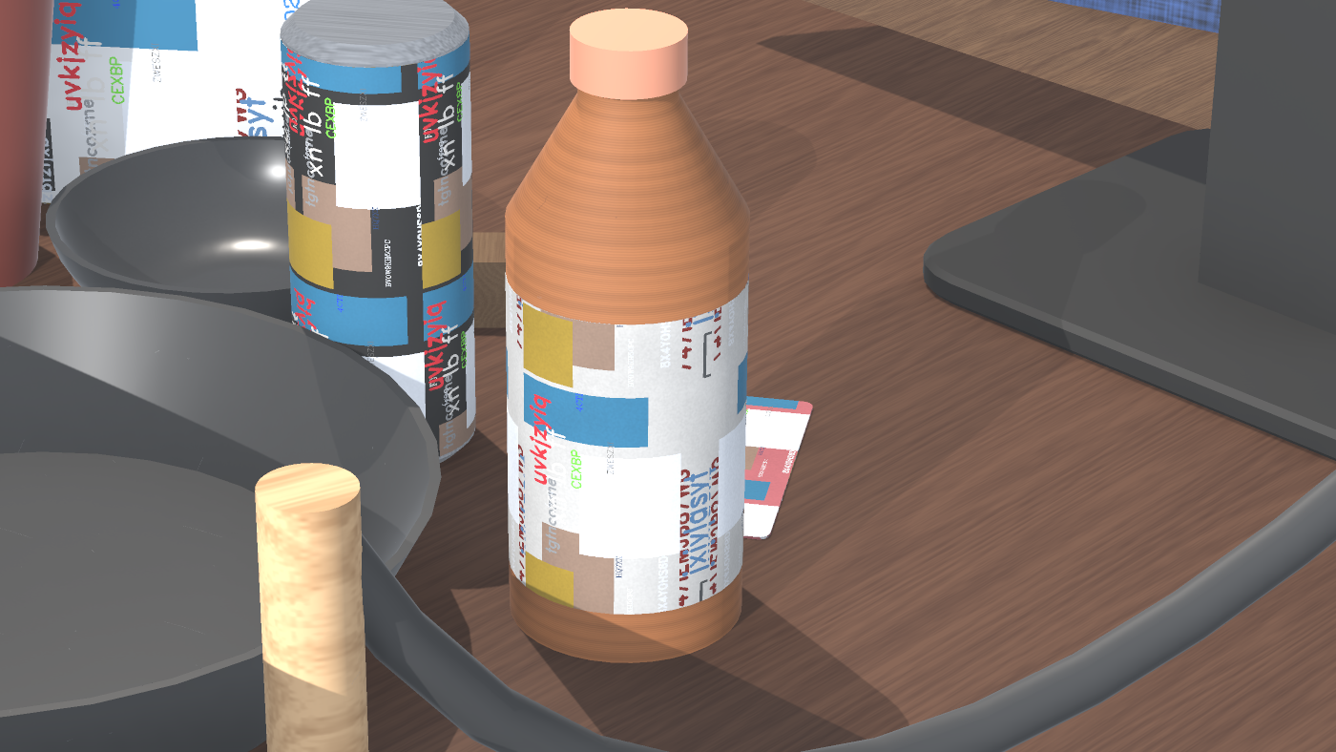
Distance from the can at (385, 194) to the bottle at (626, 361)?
Approximately 0.122 metres.
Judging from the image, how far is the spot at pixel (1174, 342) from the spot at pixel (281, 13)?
Approximately 0.311 metres.
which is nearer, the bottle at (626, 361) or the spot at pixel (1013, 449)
The bottle at (626, 361).
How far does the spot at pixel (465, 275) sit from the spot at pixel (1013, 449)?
Approximately 0.172 metres.
